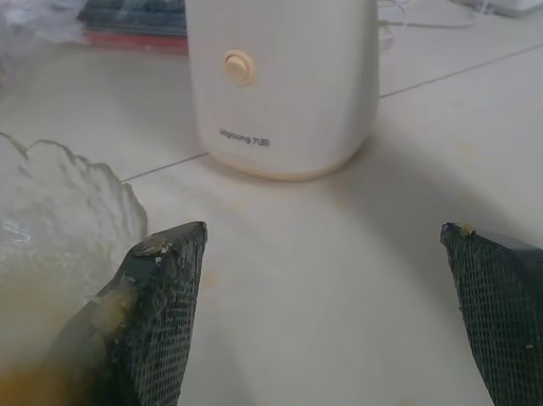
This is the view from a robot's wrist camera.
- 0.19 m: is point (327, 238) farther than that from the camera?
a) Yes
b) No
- a
